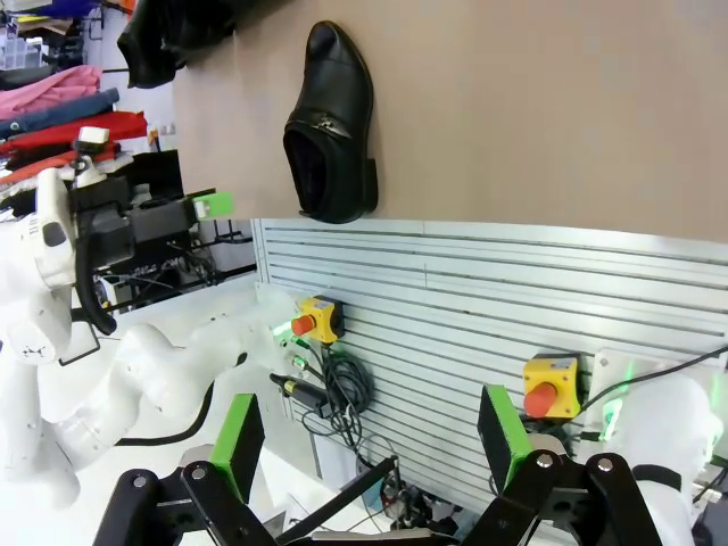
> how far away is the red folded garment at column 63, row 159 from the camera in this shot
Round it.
145 centimeters
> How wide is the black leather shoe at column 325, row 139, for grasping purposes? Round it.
10 centimeters
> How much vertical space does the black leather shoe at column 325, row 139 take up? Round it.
9 centimeters
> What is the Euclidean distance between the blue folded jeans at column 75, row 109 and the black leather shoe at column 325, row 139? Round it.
176 centimeters
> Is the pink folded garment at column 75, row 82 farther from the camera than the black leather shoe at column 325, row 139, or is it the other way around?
The pink folded garment
